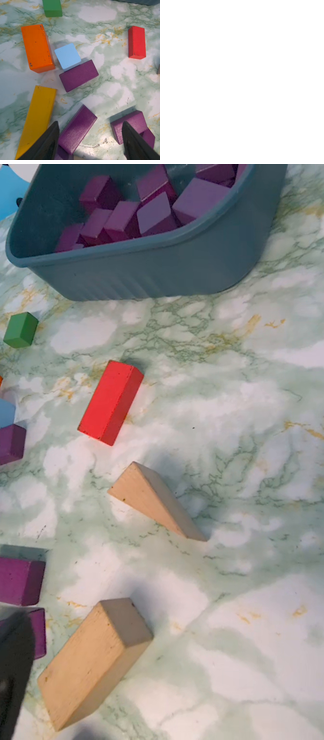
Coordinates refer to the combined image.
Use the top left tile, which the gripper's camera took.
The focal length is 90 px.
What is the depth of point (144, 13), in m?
0.216
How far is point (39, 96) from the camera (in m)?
0.129
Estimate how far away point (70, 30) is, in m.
0.171
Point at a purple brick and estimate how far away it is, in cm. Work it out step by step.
Location: (76, 130)
Endpoints: (68, 123), (85, 135)
Span in pixels = √((85 − 68)² + (135 − 123)²) = 21 px
Physical span ≈ 3.1 cm
Depth = focal length × physical span ÷ span in pixels = 90 × 3.1 ÷ 21 = 13.3 cm
